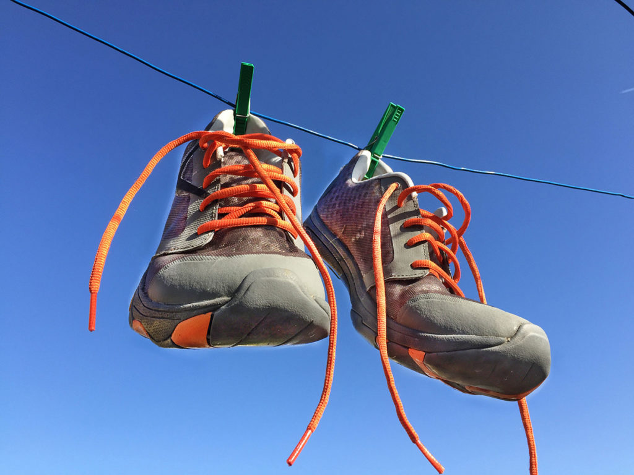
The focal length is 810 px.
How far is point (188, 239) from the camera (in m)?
0.512
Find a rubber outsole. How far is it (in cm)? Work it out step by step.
Position in the image: (441, 350)
Edge pixels: (304, 225), (532, 390)
Size in the image = sqrt((532 - 304)**2 + (390 - 225)**2) = 281 px
True size ~ 18.3 cm
Distance = focal length * true size / size in the image = 810 * 18.3 / 281 = 52.8 cm
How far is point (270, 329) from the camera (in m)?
0.450
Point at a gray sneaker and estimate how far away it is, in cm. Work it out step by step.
Position in the image: (422, 289)
Edge pixels: (329, 187), (521, 397)
Size in the image = sqrt((521 - 329)**2 + (397 - 187)**2) = 285 px
True size ~ 20.4 cm
Distance = focal length * true size / size in the image = 810 * 20.4 / 285 = 58.0 cm
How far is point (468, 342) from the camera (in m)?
0.520
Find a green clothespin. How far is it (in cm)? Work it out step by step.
Position in the image: (383, 135)
Edge pixels: (365, 179), (396, 104)
Size in the image = sqrt((396 - 365)**2 + (179 - 104)**2) = 81 px
True size ~ 6.4 cm
Distance = focal length * true size / size in the image = 810 * 6.4 / 81 = 64.0 cm
